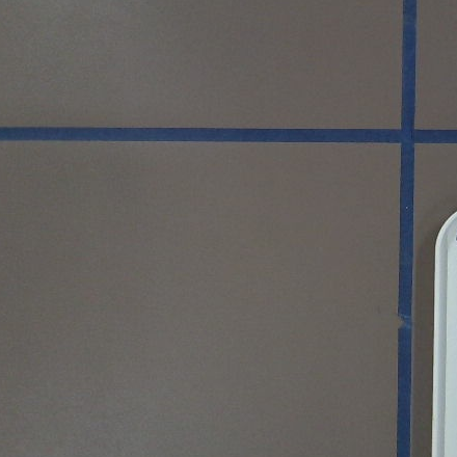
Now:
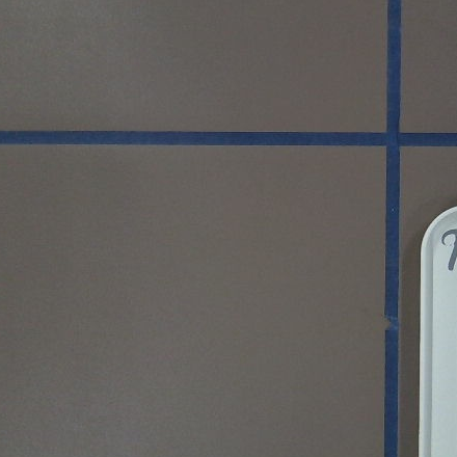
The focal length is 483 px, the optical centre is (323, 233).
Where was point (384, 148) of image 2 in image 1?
[399, 145]
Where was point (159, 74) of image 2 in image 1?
[172, 70]
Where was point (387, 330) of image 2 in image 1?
[400, 329]
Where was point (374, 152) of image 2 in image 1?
[388, 149]
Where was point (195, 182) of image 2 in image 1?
[208, 179]
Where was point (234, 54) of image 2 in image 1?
[247, 50]
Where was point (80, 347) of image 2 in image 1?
[93, 343]
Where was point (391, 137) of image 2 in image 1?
[405, 134]
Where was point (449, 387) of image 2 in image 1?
out of view
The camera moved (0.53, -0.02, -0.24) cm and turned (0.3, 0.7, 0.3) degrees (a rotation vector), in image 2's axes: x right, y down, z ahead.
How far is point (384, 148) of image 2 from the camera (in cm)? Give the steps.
In image 1: (399, 145)
Lens distortion: small
Without the rotation = (399, 145) rotated by (-0.3, -0.7, -0.3) degrees = (392, 147)
Shift in x = 392 − 384 = 8 px, too small to triangulate
Estimated depth ≈ 35.7 cm
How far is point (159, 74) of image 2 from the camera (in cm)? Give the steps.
In image 1: (172, 70)
Lens distortion: small
Without the rotation = (172, 70) rotated by (-0.3, -0.7, -0.3) degrees = (165, 73)
Shift in x = 165 − 159 = 6 px, too small to triangulate
Estimated depth ≈ 35.7 cm
